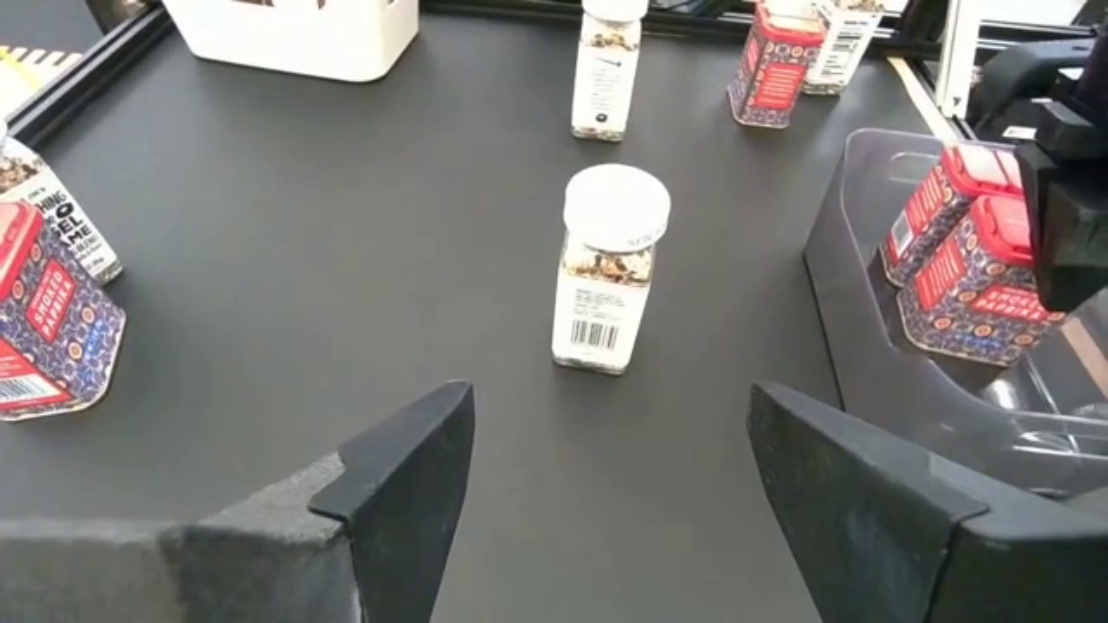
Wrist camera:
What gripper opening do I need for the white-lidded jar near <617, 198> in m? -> ~0.04m
